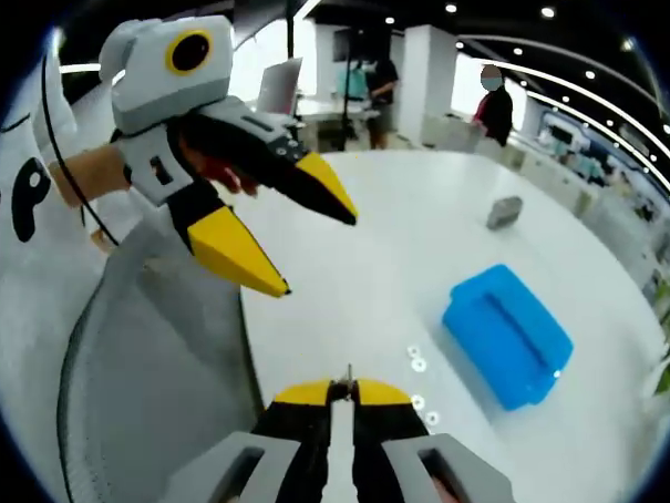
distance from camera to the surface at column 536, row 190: 713mm
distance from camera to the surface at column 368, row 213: 459mm
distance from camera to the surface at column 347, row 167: 654mm
